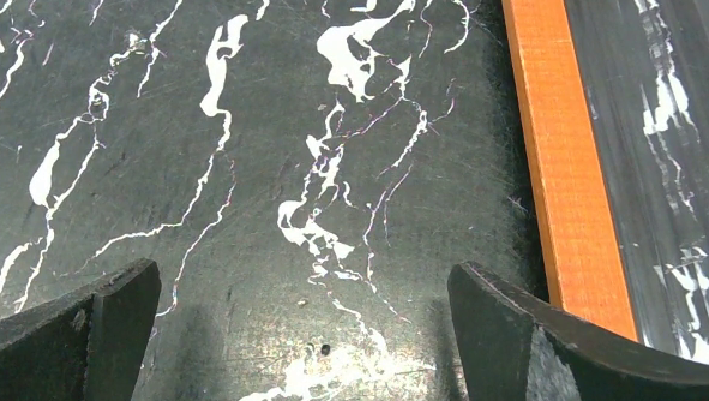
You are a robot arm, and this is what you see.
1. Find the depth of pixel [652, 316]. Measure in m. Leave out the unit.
0.170
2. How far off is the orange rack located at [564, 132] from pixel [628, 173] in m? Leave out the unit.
0.037
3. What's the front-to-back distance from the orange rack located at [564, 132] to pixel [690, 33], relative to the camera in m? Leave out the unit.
0.044
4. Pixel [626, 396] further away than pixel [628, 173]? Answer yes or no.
no
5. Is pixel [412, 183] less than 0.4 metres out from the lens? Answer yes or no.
yes
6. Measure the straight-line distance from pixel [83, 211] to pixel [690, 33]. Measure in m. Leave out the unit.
0.250
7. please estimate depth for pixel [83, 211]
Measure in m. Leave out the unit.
0.189
